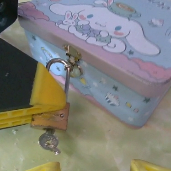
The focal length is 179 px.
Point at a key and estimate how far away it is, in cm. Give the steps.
Pixel: (49, 142)
Opposite edges: (46, 129), (49, 150)
Size in the image = √((49 - 46)² + (150 - 129)²) = 21 px
Physical size ≈ 1.8 cm
Distance from the camera = focal length · physical size / size in the image = 179 · 1.8 / 21 = 15.3 cm
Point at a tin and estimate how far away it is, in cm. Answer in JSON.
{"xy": [136, 57], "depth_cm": 14.6}
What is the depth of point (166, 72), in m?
0.137
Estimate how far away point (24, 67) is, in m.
0.127
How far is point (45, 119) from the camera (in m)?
0.144
